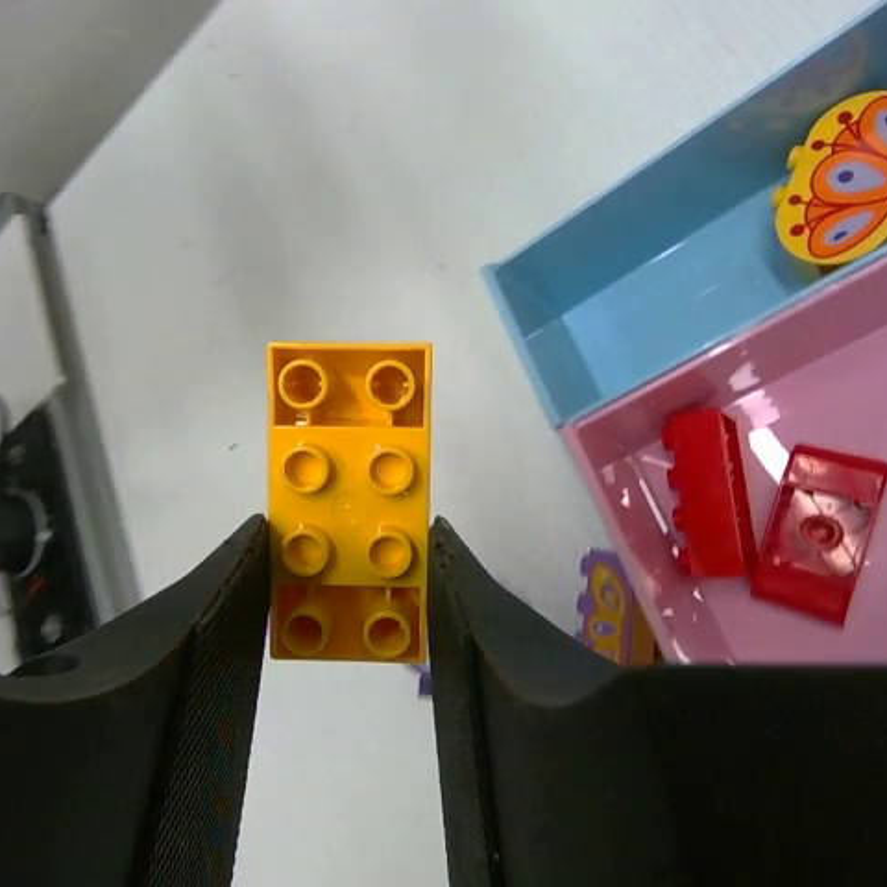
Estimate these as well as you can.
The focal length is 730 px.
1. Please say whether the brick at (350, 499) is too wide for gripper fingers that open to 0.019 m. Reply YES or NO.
YES
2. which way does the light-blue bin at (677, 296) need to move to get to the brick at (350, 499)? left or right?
left
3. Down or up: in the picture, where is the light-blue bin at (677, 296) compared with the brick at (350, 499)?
up
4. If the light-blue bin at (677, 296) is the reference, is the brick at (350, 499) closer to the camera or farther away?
closer
